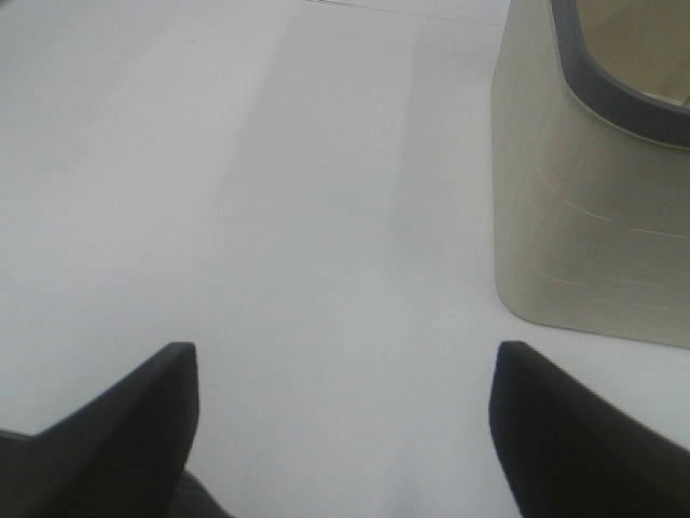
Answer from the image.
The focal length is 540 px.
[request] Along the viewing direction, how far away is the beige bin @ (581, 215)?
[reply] 303 millimeters.
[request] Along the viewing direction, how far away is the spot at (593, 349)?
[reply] 386 millimeters.
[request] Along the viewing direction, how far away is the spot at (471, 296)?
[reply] 410 millimeters.
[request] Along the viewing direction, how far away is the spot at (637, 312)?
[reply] 362 millimeters.
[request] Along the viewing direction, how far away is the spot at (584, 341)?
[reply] 389 millimeters.
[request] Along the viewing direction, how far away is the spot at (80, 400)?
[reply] 351 millimeters.
